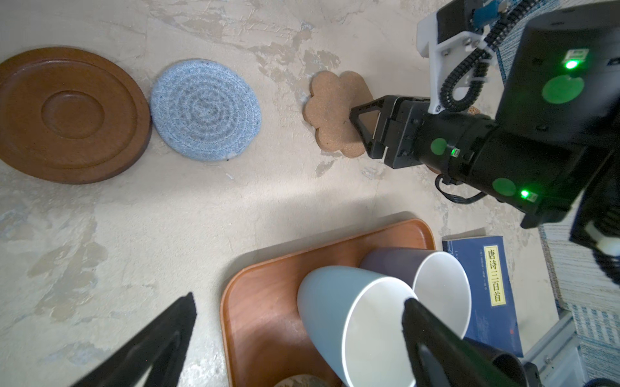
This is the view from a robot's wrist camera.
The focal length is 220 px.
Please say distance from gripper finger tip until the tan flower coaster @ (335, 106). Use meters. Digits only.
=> 0.259
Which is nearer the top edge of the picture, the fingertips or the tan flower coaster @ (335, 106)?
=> the tan flower coaster @ (335, 106)
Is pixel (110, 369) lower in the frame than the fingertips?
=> yes
